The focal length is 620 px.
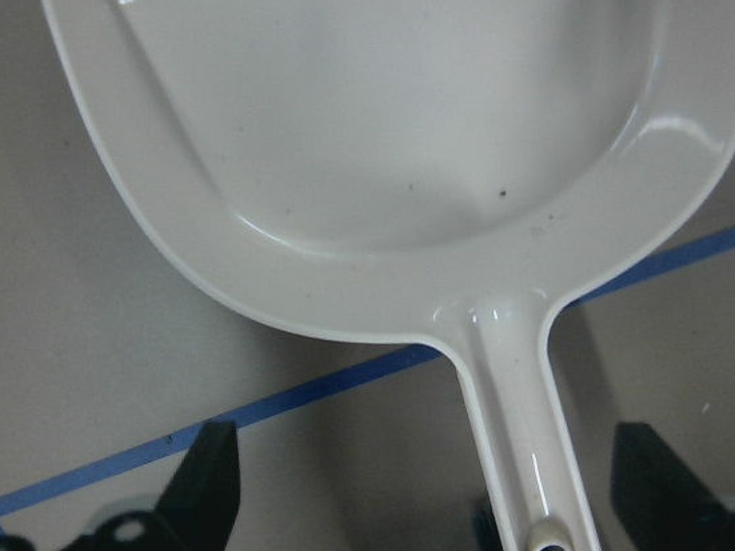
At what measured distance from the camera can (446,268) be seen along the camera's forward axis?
23.1 centimetres

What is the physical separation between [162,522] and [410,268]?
0.151 metres

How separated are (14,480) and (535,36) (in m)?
0.280

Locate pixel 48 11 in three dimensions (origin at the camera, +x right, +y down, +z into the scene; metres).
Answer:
(-0.105, -0.087, 0.204)

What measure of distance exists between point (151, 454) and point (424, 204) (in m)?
0.157

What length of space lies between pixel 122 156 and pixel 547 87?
15.6 centimetres

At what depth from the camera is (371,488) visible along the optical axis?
271 millimetres

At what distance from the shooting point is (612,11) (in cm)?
22.3

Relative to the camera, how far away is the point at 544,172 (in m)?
0.236

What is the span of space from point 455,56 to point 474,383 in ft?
0.388

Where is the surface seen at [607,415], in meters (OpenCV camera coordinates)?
(0.104, 0.060, 0.265)

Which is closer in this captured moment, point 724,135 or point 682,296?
point 724,135

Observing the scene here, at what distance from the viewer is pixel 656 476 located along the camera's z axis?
115 mm

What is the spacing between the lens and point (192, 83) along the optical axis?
0.223 m

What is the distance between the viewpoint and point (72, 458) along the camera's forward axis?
0.264 meters

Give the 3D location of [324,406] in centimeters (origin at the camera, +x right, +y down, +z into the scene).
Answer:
(-1.8, 5.5, 26.1)

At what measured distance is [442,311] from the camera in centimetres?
21.7

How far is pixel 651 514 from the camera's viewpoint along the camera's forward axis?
117mm

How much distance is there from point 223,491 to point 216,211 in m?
0.130

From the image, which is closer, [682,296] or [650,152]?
[650,152]

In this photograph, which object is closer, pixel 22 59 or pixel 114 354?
pixel 22 59
